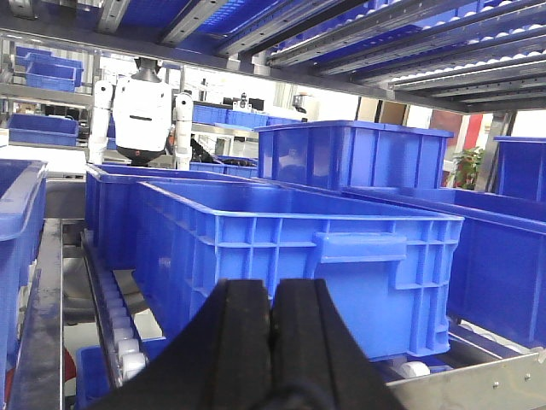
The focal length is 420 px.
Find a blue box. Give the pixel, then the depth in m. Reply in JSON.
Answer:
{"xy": [341, 257], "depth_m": 0.410}

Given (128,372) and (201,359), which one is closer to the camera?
(201,359)

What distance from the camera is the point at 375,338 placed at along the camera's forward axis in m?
0.465

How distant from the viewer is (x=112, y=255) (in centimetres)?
72.7

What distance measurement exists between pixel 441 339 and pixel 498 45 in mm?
762

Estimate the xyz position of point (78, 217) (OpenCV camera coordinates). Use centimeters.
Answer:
(-48.4, 8.1, 110.3)

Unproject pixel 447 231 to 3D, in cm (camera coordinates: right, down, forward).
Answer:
(21.1, 5.1, 48.4)

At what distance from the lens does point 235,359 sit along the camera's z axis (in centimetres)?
8.3

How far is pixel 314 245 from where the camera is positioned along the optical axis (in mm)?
407

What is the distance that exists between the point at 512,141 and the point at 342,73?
0.546m

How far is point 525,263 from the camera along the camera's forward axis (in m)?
0.569

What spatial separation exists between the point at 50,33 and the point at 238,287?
3.552ft

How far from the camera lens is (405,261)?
47.3cm

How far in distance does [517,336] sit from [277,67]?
0.955 m

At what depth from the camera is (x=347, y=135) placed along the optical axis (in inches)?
35.13

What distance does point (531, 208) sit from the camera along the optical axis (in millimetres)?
894

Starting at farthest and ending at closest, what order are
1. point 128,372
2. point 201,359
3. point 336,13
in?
point 336,13 > point 128,372 > point 201,359

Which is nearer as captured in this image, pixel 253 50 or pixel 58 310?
pixel 58 310
